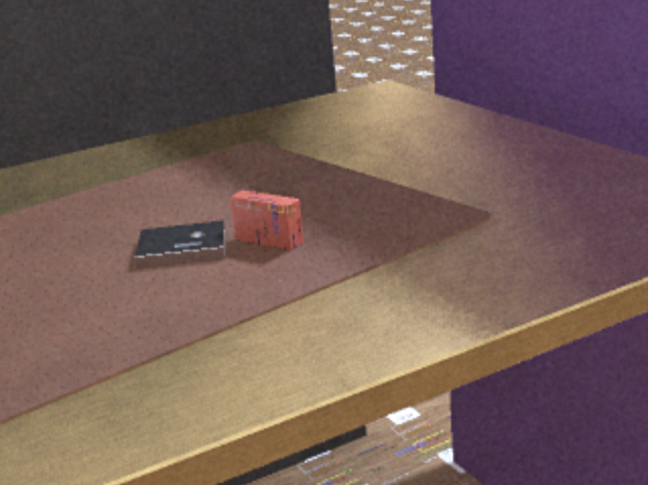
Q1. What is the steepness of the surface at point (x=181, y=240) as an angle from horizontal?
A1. 1 degree.

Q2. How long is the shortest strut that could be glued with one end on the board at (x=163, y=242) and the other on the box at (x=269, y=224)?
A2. 0.8 cm.

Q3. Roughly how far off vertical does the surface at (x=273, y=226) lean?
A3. 0 degrees.

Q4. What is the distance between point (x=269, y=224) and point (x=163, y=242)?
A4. 8.7 cm.

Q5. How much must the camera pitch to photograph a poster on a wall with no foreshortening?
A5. 22 degrees.

